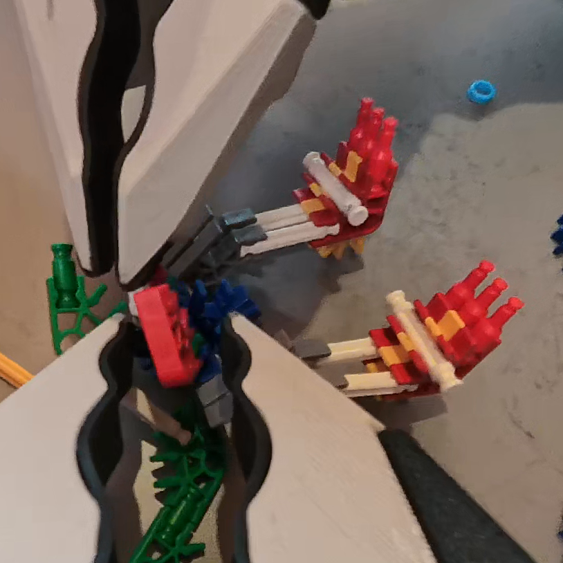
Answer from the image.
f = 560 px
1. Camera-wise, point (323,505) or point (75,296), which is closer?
Point (323,505)
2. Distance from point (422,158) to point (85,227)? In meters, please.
Roughly 0.151 meters
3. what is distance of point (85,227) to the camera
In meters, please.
Roughly 0.123 meters
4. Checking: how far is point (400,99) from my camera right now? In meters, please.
Roughly 0.250 meters
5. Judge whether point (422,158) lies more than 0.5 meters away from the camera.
No
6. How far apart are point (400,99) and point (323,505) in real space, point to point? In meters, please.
Roughly 0.203 meters
